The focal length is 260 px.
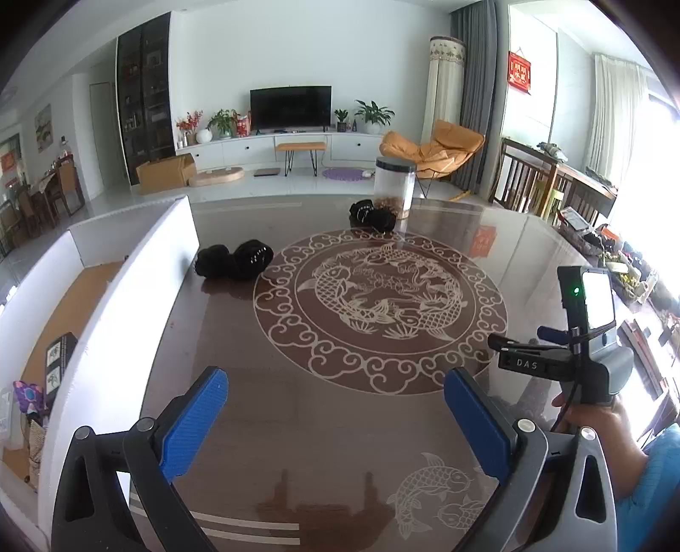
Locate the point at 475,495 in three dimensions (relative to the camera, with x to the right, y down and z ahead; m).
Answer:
(0.121, 0.171, 0.148)

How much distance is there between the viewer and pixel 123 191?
247.3 cm

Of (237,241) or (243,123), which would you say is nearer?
(237,241)

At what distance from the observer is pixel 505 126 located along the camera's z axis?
5.628 ft

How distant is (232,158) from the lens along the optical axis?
245.2 centimetres

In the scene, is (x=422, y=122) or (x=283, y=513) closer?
(x=283, y=513)

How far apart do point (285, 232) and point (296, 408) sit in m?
0.325

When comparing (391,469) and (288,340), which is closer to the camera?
(391,469)

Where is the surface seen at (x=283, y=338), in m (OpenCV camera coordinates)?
(-0.054, 0.048, 0.278)

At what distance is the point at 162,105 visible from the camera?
1.940 metres

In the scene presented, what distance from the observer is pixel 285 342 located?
0.274m

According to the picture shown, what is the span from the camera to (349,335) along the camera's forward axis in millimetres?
284

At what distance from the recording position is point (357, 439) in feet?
0.647

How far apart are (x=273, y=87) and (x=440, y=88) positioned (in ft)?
5.948

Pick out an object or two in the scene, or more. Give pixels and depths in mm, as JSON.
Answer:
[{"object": "glossy counter", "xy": [383, 425], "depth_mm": 207}, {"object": "white box", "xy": [140, 272], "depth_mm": 226}]

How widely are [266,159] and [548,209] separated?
283.0 centimetres

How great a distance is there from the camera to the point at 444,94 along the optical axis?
1984 millimetres

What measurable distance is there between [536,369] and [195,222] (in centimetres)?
61.9
